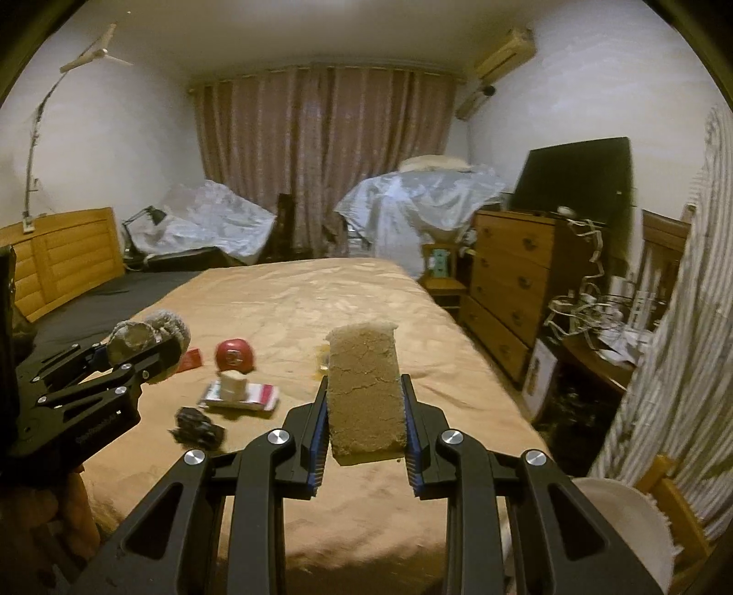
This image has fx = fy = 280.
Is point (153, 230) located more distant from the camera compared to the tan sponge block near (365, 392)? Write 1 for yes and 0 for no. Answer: 1
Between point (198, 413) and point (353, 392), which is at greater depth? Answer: Point (198, 413)
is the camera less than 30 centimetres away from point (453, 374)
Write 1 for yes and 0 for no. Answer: 0
